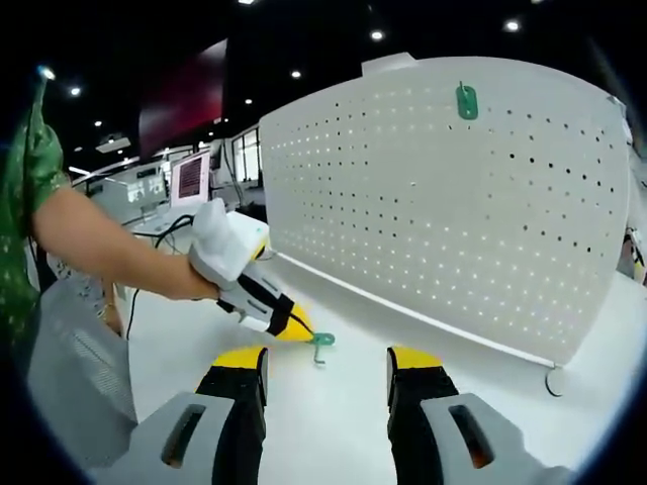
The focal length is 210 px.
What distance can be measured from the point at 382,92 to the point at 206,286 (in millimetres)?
334

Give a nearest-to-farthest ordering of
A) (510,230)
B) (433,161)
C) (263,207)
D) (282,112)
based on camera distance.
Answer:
(510,230), (433,161), (282,112), (263,207)

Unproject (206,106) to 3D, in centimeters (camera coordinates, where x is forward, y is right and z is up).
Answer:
(50.8, -40.0, 47.9)

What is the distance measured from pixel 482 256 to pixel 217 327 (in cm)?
40.4

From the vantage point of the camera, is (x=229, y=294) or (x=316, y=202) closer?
(x=229, y=294)

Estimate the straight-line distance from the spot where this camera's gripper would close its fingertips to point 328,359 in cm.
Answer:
15.2

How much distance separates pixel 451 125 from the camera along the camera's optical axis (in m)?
0.189

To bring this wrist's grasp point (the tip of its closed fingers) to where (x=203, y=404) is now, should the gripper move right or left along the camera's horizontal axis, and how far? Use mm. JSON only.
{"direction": "left", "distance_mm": 53}

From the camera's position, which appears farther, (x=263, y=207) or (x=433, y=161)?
(x=263, y=207)

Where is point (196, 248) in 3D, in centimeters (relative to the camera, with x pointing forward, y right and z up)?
(18.5, -13.0, 0.2)

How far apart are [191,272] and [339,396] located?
214 mm

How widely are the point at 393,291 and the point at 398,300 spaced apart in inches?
0.71

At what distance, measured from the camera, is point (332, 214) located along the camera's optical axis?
38.2cm

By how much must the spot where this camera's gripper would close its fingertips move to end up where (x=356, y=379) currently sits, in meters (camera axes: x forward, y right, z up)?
(0.091, 0.024, -0.098)

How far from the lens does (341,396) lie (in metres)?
0.198

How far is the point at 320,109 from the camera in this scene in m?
0.316

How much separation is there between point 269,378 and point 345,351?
0.107 metres

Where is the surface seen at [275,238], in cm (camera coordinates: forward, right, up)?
(55.9, -13.7, 2.9)

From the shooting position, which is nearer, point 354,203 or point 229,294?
point 229,294

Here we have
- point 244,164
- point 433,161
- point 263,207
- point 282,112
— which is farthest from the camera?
point 244,164

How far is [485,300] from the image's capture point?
22.1 cm

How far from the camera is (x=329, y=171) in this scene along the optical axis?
353 millimetres

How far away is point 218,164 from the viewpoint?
2.522 meters

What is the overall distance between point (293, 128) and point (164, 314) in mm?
460

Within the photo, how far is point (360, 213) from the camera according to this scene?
335 millimetres

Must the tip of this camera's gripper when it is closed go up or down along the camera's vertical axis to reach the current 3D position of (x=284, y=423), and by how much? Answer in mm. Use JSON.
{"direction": "down", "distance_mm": 126}

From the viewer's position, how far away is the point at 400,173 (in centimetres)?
26.3
